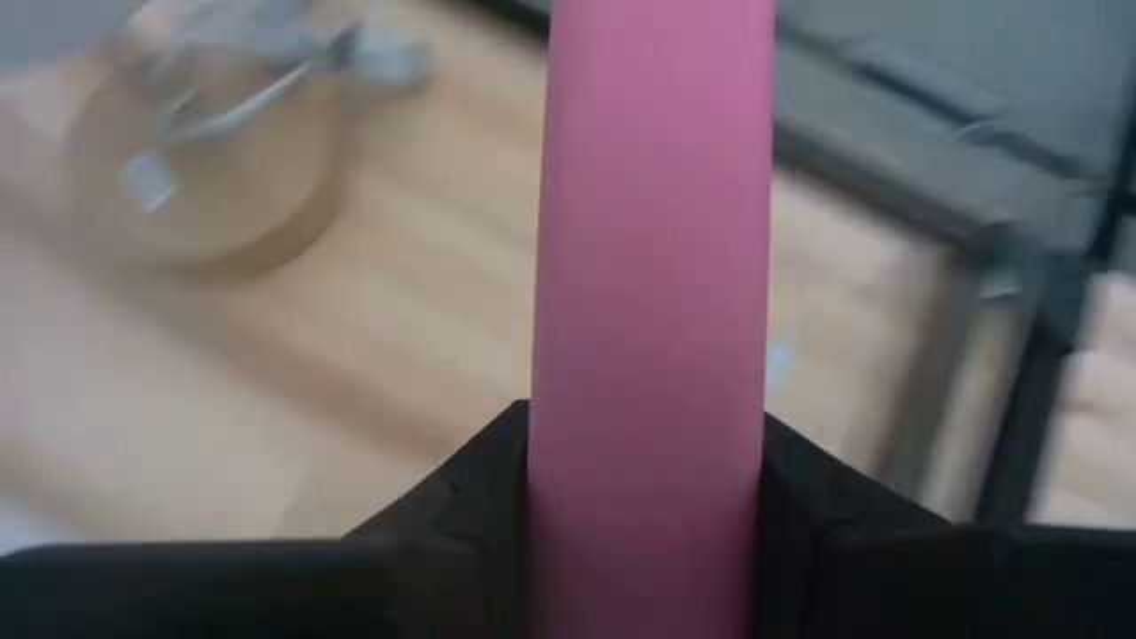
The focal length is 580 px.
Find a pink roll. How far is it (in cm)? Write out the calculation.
Location: (652, 263)
Edge pixels: (536, 314), (765, 323)
Span in pixels = √((765 − 536)² + (323 − 314)²) = 229 px
Physical span ≈ 2.9 cm
Distance from the camera = focal length × physical span / span in pixels = 580 × 2.9 / 229 = 7.3 cm
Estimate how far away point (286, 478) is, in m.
0.299
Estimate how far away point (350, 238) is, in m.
0.342
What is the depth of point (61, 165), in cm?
34.0
